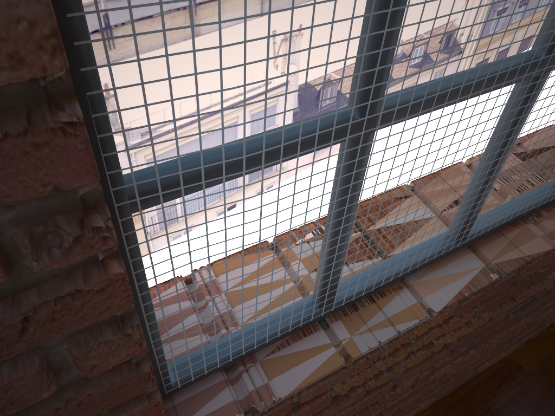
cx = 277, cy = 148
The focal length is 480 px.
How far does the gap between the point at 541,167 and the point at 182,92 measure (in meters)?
4.16

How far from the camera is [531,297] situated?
1192 mm

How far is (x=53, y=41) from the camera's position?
223 mm

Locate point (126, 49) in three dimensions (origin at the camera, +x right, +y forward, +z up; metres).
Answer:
(-1.34, 4.21, 0.87)

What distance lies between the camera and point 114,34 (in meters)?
4.06

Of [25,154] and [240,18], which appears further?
[240,18]

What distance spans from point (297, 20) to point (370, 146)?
5033 mm

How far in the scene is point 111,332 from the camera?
15.7 inches

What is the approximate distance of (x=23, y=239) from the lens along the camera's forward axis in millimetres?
294

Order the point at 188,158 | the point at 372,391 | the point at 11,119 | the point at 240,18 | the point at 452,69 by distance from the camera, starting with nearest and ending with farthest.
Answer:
the point at 11,119, the point at 240,18, the point at 188,158, the point at 372,391, the point at 452,69

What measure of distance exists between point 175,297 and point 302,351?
0.23 metres

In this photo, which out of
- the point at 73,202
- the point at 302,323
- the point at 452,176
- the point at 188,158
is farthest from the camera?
the point at 452,176

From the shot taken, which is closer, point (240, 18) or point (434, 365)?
point (240, 18)

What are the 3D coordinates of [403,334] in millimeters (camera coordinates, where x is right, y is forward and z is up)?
(216, 816, -319)

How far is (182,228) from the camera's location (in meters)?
6.17

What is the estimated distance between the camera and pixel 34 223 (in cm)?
30

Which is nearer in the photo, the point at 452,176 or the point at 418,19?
the point at 452,176

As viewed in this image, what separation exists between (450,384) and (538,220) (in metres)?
0.61

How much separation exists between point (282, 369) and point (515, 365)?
1.08m

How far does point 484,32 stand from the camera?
864 cm

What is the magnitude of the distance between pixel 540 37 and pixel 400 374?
0.70 metres

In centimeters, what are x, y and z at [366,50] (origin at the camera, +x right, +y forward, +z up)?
(9, 47, 10)

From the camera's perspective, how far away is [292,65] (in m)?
5.76
